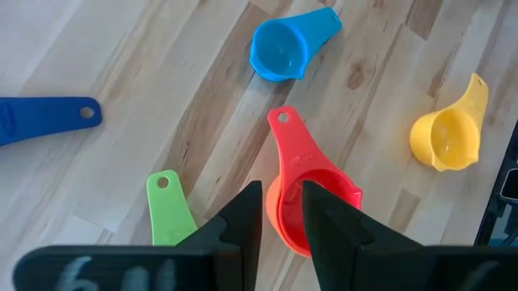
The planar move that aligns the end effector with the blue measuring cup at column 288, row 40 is 0.7 inches to the right and 2.7 inches up.
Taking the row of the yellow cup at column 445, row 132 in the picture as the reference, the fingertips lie below it.
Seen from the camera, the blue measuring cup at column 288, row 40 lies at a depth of 10.9 inches.
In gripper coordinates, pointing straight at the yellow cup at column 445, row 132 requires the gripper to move down.
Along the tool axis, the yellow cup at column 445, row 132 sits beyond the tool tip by 8.7 inches.
